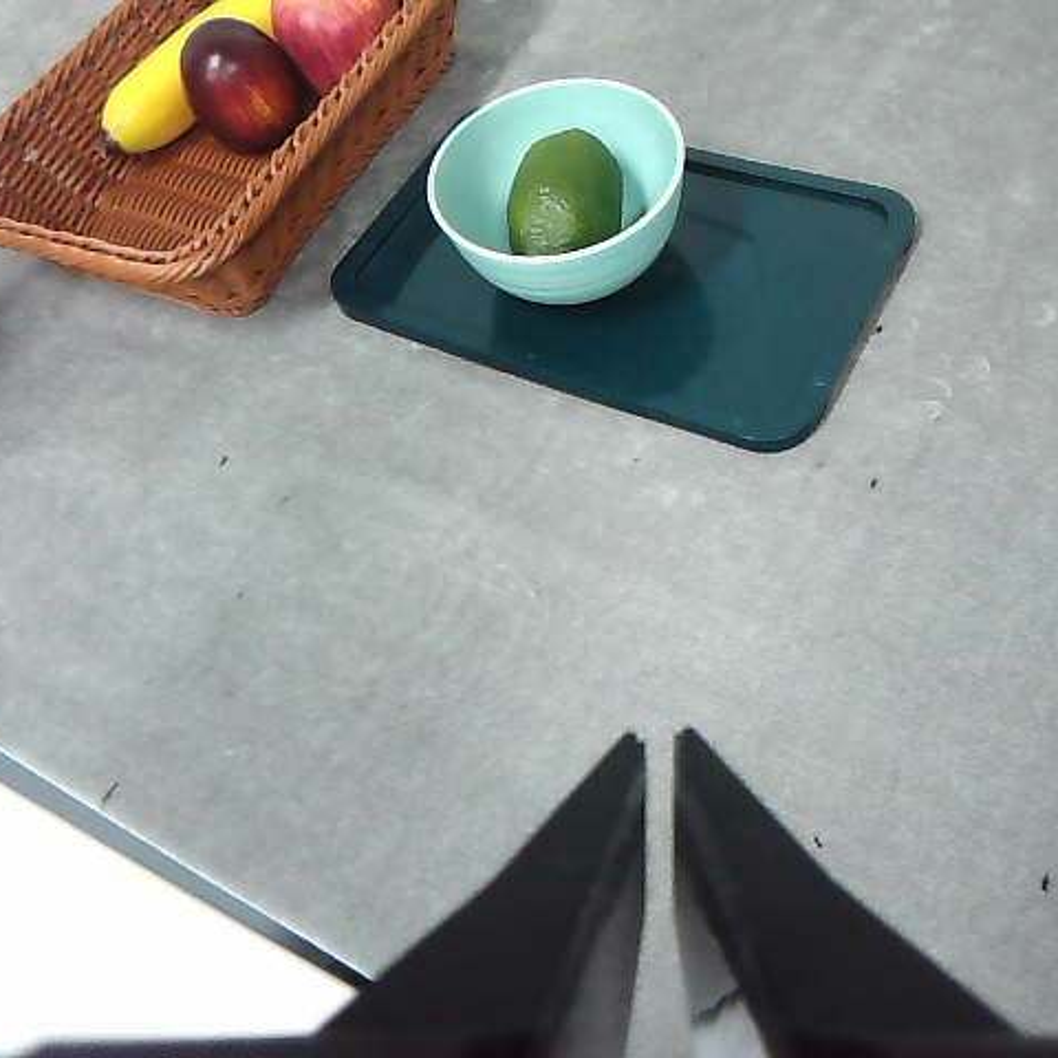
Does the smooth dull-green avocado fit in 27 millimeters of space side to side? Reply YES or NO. NO
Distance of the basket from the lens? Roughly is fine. 564 millimeters
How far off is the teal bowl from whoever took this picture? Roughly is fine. 474 millimeters
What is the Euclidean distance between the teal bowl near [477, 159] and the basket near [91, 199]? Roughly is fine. 251 millimeters
